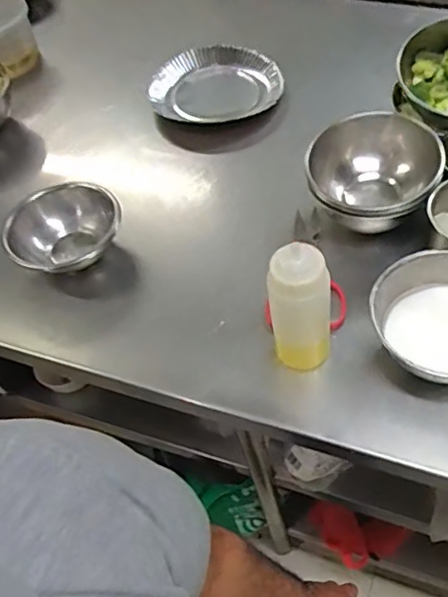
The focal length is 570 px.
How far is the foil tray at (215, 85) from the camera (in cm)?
96.0
